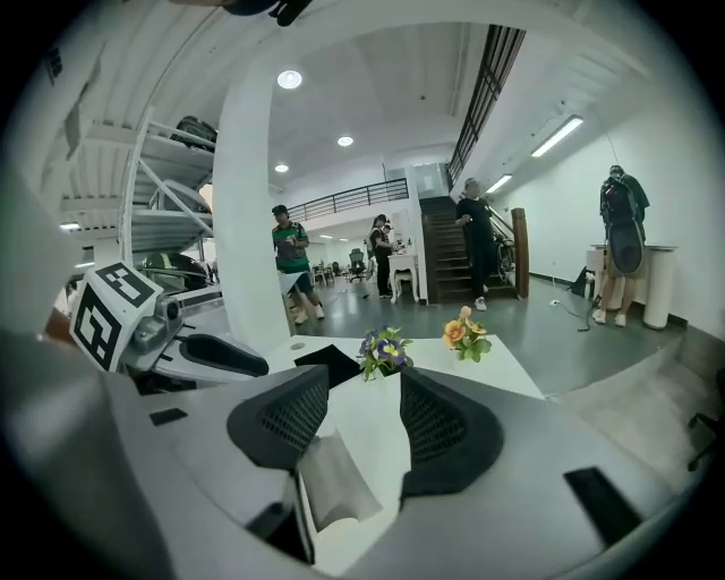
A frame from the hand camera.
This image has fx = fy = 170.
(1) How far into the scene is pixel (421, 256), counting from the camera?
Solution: Somewhere near 238.8 cm.
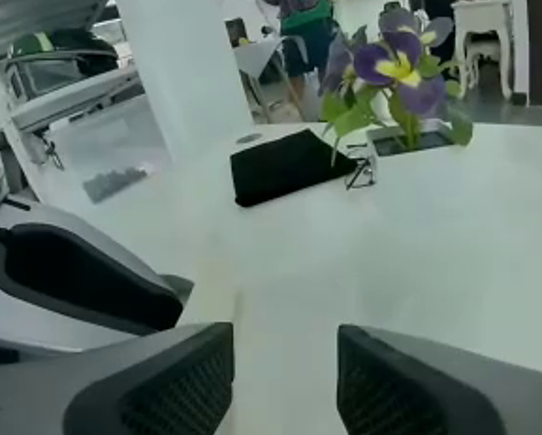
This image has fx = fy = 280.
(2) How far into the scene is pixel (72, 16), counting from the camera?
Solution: Somewhere near 106.9 cm.
